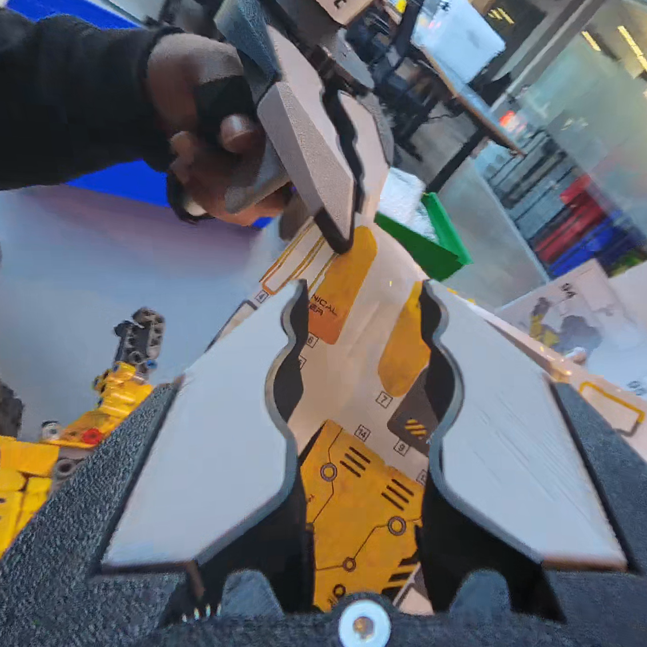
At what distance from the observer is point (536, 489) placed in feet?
0.22

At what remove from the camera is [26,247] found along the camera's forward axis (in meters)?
0.41

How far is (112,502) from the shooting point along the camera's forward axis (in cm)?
7.3

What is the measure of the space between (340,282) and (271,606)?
11.0 centimetres

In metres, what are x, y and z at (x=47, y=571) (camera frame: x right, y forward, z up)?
(-0.036, 0.064, -0.033)

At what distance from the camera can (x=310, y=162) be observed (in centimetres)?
15.8

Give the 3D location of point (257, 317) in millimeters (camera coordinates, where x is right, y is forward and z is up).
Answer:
(-15, 116, 1)

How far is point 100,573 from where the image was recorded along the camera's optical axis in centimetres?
6.4

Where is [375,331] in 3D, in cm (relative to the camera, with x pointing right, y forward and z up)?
(1.9, 15.1, -0.3)

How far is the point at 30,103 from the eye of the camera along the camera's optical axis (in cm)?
27.1

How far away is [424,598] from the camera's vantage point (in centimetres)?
25.5

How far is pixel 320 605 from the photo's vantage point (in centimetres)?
14.9

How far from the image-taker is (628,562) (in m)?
0.06
